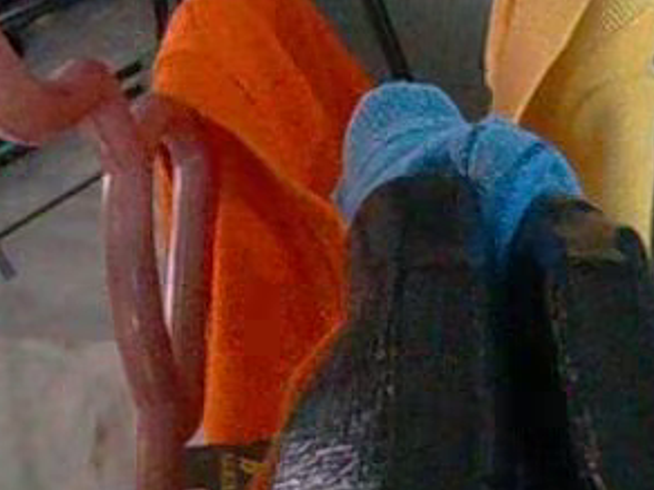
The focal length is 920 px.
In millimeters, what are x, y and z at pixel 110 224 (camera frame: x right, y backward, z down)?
(-33, -147, -3)

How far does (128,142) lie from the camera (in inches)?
5.56

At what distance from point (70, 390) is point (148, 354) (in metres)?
0.907

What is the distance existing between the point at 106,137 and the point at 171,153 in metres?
0.024

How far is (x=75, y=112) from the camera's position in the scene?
0.124 m

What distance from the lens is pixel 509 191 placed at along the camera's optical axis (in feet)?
0.289

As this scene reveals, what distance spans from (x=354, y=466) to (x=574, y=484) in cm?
1.4

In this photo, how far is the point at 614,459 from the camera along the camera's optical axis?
5.7cm

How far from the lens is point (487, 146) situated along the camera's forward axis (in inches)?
3.71

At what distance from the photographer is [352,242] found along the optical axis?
8.6 cm

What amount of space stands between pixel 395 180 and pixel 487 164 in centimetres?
1.0

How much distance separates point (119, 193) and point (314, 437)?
8.9cm

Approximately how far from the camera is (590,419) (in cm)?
5.9

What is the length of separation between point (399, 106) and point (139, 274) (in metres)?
0.056

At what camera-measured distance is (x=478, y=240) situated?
7.9 centimetres

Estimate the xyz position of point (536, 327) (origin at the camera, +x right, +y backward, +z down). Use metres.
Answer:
(0.016, -0.070, 0.006)

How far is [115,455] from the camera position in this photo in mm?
960

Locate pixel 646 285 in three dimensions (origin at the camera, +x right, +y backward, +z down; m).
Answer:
(0.025, -0.070, 0.003)
